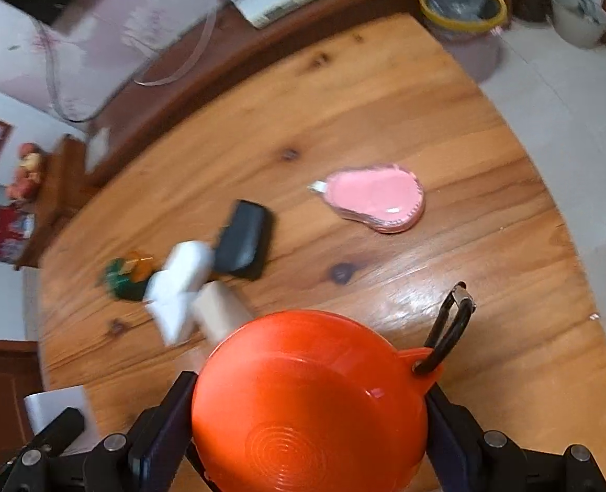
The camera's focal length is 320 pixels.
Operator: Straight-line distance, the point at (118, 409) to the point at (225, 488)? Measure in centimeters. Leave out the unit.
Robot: 28.3
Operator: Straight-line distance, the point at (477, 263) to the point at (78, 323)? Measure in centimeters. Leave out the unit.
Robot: 44.0
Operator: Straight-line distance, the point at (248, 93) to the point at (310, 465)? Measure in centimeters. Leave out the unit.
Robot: 32.2
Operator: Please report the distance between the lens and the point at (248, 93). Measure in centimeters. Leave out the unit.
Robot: 30.3
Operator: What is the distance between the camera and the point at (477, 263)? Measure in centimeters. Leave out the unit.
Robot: 18.5
